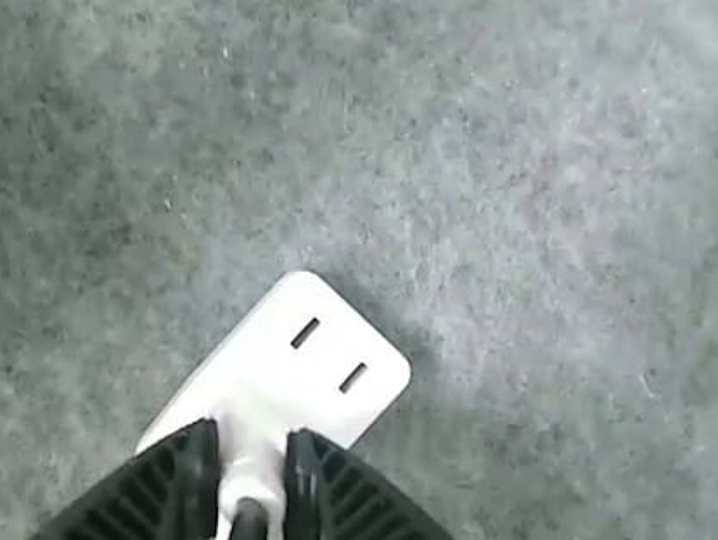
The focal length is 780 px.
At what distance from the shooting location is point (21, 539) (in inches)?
5.85

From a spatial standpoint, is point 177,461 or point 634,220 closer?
point 177,461

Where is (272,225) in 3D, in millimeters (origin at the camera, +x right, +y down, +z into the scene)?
(-17, -9, 159)

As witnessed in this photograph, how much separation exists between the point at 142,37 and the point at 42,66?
2.1 centimetres

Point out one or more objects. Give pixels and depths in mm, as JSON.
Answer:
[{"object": "white two-slot socket", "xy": [300, 364], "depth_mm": 150}]

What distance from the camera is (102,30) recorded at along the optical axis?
15.4 centimetres

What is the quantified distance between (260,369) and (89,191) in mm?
49

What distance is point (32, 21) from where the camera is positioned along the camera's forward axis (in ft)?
0.500

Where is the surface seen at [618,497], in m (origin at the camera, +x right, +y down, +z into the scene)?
(0.054, 0.048, 0.169)

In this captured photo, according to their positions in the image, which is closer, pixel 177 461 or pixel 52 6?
pixel 177 461

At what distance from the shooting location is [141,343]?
6.06 inches

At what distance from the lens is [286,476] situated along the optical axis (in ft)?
0.402

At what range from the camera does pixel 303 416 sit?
0.487 ft

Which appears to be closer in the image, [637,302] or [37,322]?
[37,322]

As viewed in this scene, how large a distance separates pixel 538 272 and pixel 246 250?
0.061 metres

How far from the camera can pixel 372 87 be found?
163 millimetres

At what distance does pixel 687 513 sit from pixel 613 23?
10.3cm

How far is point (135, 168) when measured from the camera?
154 mm
